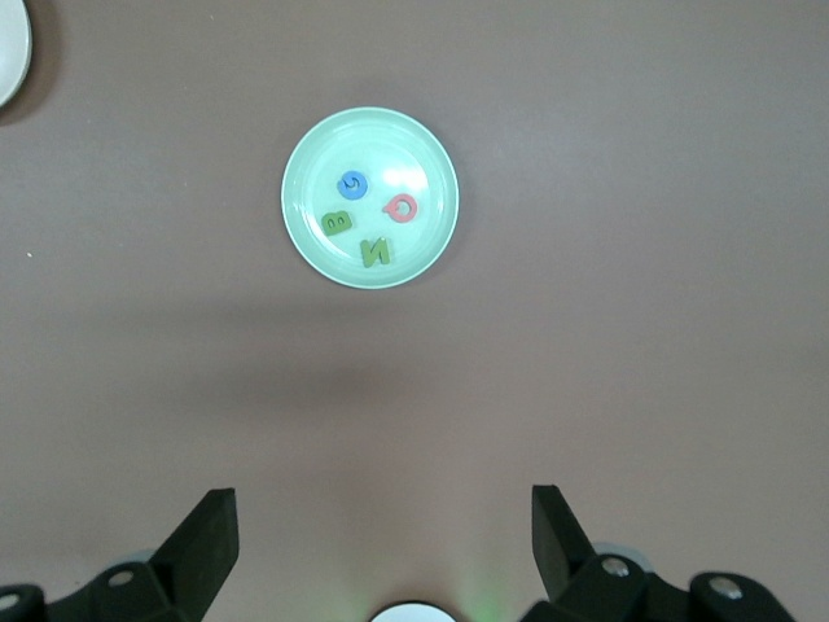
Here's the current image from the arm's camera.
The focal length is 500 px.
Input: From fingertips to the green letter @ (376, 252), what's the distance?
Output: Approx. 17.4in
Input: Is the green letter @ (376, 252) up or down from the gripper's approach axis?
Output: Up
